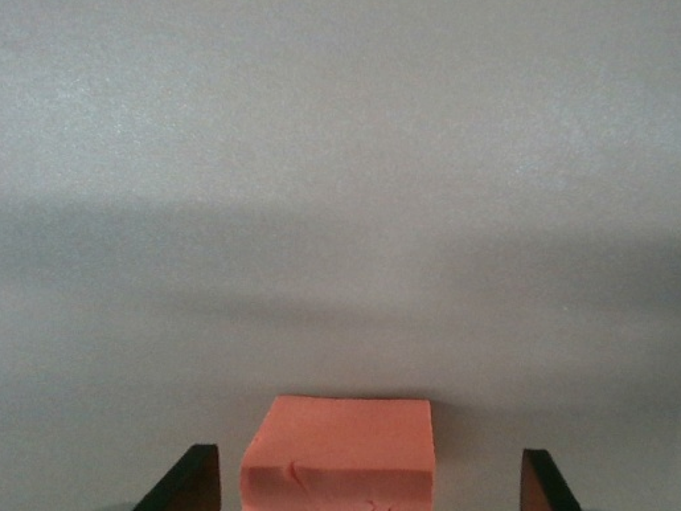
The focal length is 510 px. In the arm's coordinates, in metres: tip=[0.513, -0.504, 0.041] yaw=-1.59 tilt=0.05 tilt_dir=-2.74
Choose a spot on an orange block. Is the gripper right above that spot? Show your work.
Orange block: pixel (336, 470)
Where the gripper would land: (371, 477)
Offset right in the image: about -0.010 m
Offset up in the image: about 0.009 m
Image right, in the arm's axes = (cos(yaw), sin(yaw)) = (cos(-1.59), sin(-1.59)) = (-0.019, -1.000)
Image up, in the arm's axes = (-sin(yaw), cos(yaw)) = (1.000, -0.019)
Move = offset right * image right + offset up * image up = -0.010 * (-0.019, -1.000) + 0.009 * (1.000, -0.019) = (0.009, 0.010) m
New position = tip + move = (0.513, -0.504) + (0.009, 0.010) = (0.522, -0.494) m
Distance to move = sqrt(0.009^2 + 0.010^2) = 0.013 m
Lined up (within 0.02 m)? 0.013 < 0.02, so yes
